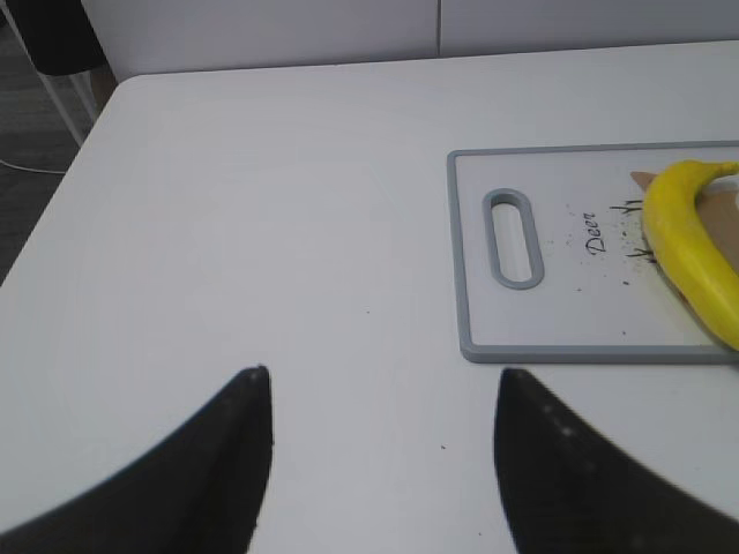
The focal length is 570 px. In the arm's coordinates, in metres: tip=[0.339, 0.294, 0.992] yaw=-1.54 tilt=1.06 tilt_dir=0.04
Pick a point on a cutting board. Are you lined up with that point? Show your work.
Cutting board: at (562, 285)
Going straight down, the gripper lands: below the picture
Gap right in the picture ≈ 0.135 m
Gap up in the picture ≈ 0.209 m
Picture right, in the arm's axes = (cos(yaw), sin(yaw)) = (cos(-1.54), sin(-1.54)) = (0.031, -1.000)
Picture up, in the arm's axes = (-sin(yaw), cos(yaw)) = (1.000, 0.031)
Move = gap right · picture right + gap up · picture up = 0.135 · (0.031, -1.000) + 0.209 · (1.000, 0.031) = (0.213, -0.129) m
Goal = tip + move = (0.339, 0.294) + (0.213, -0.129) = (0.552, 0.165) m
Length of the move = √(0.213² + (-0.129)²) = 0.249 m
Lined up (within 0.02 m)? 0.249 ≥ 0.02, so no
